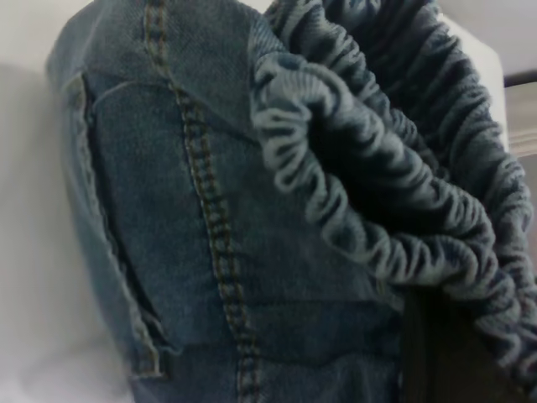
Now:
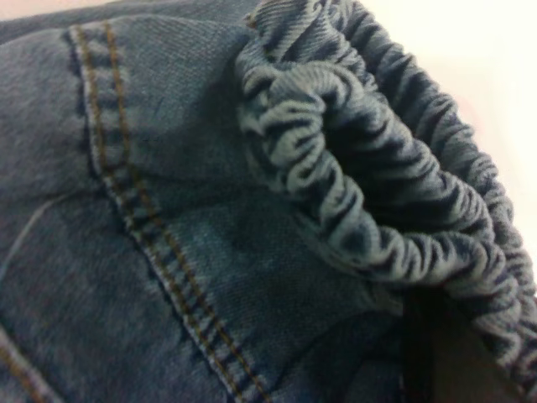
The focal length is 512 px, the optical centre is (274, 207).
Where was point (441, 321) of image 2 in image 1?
on the gripper
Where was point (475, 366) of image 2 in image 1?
on the gripper
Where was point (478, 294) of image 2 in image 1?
on the gripper
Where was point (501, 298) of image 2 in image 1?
moved
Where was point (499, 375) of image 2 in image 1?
on the gripper
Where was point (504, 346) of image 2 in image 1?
on the gripper
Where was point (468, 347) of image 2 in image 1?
on the gripper
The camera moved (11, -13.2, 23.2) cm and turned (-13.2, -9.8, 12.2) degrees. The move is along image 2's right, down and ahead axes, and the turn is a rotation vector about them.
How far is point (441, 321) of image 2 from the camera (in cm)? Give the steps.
Same point in image 1: it moves with the camera, so can't triangulate
Depth by eye ≈ 10.7 cm
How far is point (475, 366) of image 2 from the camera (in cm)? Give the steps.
Same point in image 1: it moves with the camera, so can't triangulate
Depth by eye ≈ 9.1 cm
